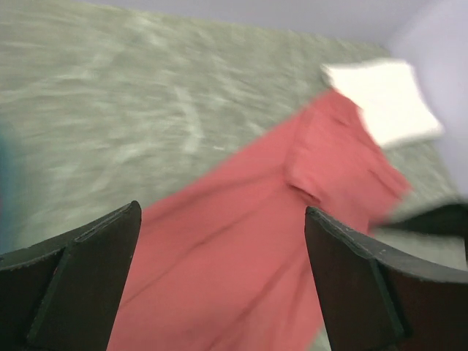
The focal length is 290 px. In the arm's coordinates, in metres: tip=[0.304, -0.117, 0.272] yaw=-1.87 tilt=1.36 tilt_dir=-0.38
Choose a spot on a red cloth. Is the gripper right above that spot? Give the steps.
Red cloth: pixel (220, 281)
Where the gripper would land: (151, 273)
Gap right in the picture ≈ 0.094 m
Gap up in the picture ≈ -0.003 m
Picture right, in the arm's axes = (cos(yaw), sin(yaw)) = (cos(-1.87), sin(-1.87)) = (-0.295, -0.956)
Picture up, in the arm's axes = (-sin(yaw), cos(yaw)) = (0.956, -0.295)
Move = gap right × picture right + gap up × picture up = 0.094 × (-0.295, -0.956) + (-0.003) × (0.956, -0.295) = (-0.031, -0.089) m
New position = tip + move = (0.304, -0.117) + (-0.031, -0.089) = (0.273, -0.206) m
Length of the move = √((-0.031)² + (-0.089)²) = 0.094 m
Lined up (within 0.02 m)? 0.094 ≥ 0.02, so no
